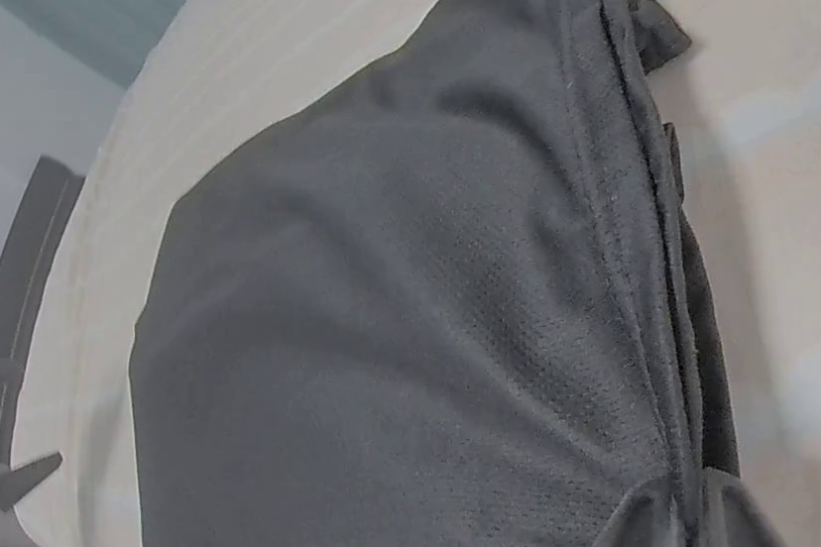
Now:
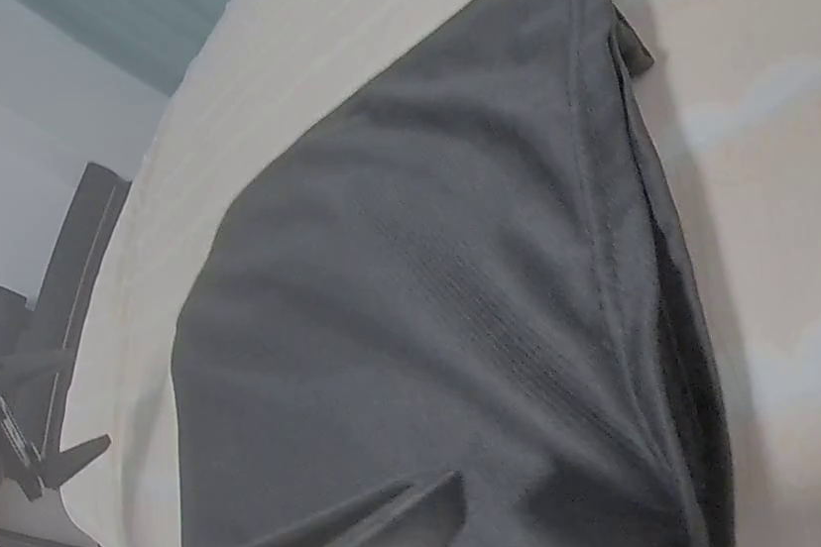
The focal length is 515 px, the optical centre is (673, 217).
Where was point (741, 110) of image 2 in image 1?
[806, 99]
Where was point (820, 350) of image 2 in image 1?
out of view
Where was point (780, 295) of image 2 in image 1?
out of view
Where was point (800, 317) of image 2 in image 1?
out of view
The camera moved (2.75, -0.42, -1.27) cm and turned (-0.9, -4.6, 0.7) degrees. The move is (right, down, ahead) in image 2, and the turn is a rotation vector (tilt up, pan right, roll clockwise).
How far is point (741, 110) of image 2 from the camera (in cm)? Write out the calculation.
Match in image 1: (806, 99)
Lens distortion: small
Corrected for the turn = (806, 99) rotated by (0.9, 4.6, -0.7) degrees = (850, 86)
Disparity in x = 850 − 741 = 109 px
Pixels from centre = 850 − 673 = 177 px
Depth = (focal length × move right − pixels from centre × move ahead) ÷ disparity = (515 × 2.75 − 177 × (-1.27)) ÷ 109 = (1416.25 − (-224.79)) ÷ 109 = 1641.04 ÷ 109 = 15.1 cm
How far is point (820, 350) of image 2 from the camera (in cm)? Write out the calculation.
Match in image 1: out of view, so can't triangulate
Depth by eye ≈ 11.0 cm
